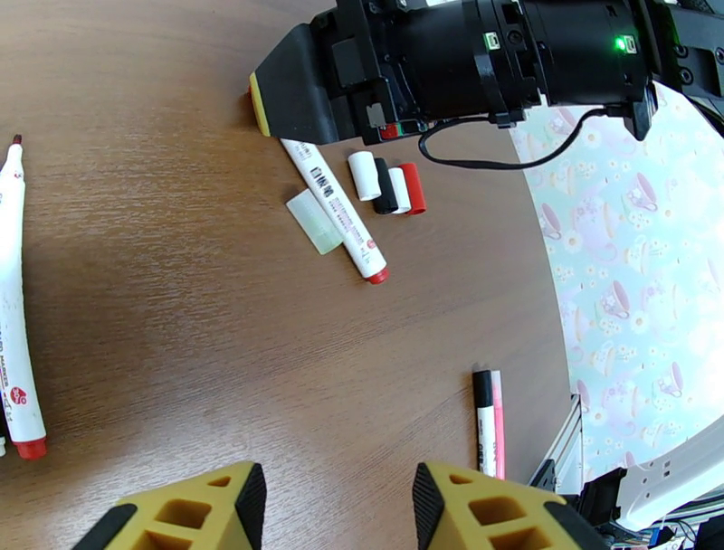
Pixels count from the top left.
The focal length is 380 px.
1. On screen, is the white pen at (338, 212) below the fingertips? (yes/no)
no
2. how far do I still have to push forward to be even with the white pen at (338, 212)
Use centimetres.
15.6 cm
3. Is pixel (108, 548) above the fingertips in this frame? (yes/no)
no
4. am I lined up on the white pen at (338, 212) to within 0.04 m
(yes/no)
yes
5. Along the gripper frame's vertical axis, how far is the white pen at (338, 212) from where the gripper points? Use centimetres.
up by 2.2 cm
